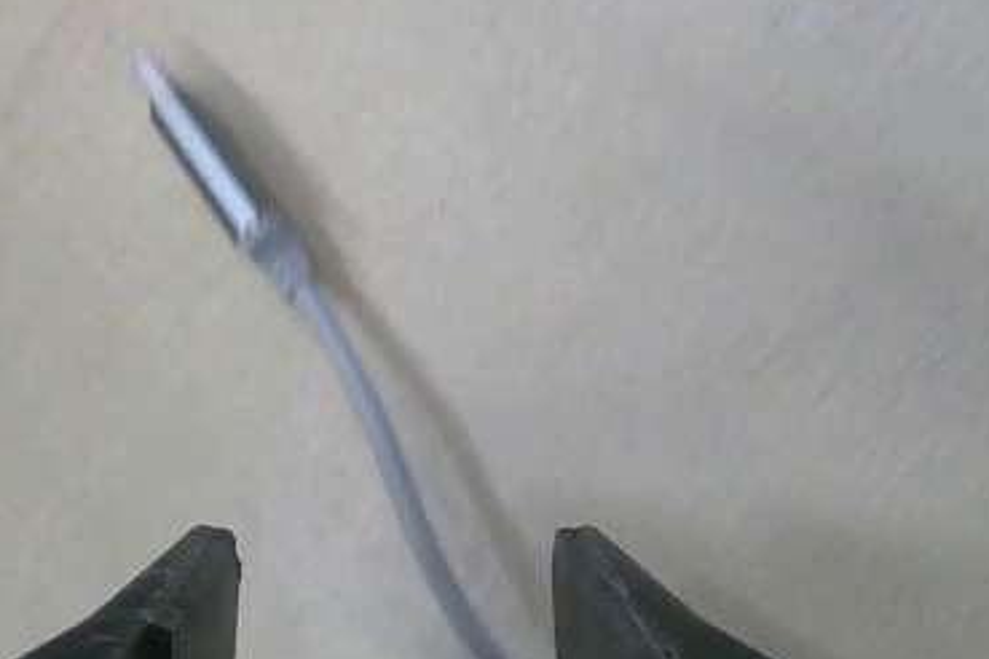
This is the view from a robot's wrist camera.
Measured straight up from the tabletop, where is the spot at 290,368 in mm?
0
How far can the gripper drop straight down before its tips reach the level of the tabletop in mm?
41
